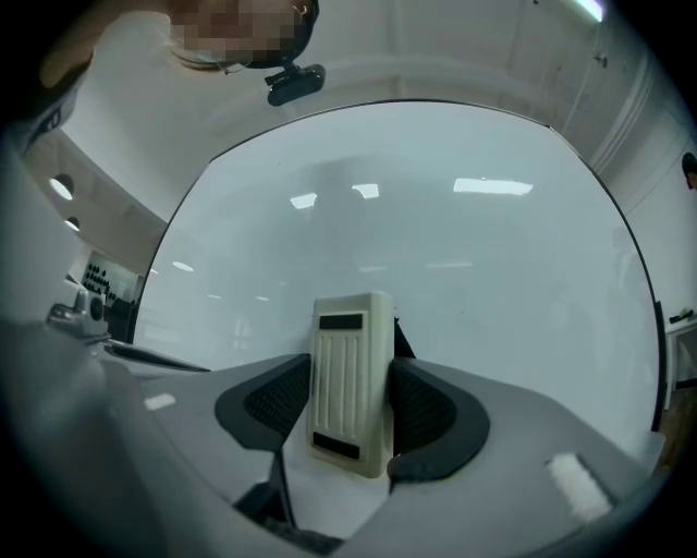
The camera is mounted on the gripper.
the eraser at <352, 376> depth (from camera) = 84 mm
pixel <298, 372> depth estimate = 85 mm
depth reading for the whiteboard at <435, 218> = 158 mm
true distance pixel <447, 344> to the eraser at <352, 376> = 84 mm
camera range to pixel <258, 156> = 320 mm
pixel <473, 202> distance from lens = 151 mm
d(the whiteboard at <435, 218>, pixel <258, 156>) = 422 mm
